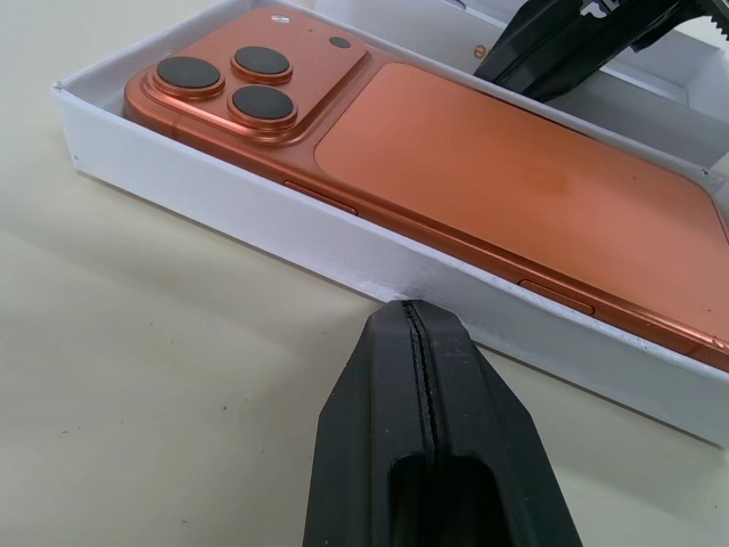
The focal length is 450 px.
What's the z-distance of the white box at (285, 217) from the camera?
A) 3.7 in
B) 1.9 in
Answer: A) 3.7 in
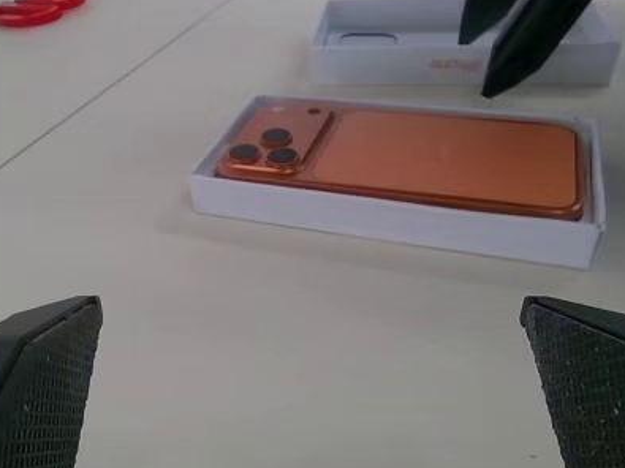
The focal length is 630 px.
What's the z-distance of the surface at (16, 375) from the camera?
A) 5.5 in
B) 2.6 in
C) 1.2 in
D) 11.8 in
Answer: B) 2.6 in
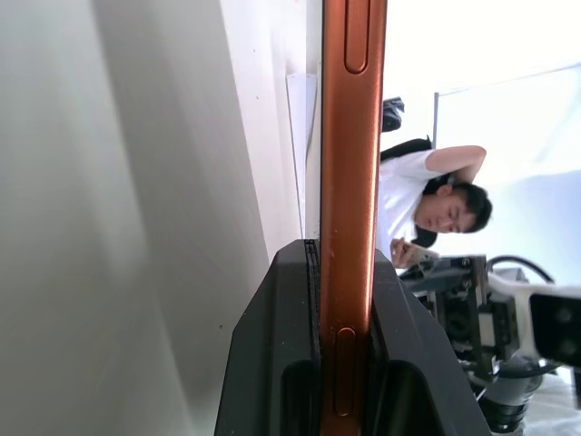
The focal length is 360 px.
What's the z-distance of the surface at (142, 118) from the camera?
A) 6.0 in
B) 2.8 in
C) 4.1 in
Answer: C) 4.1 in
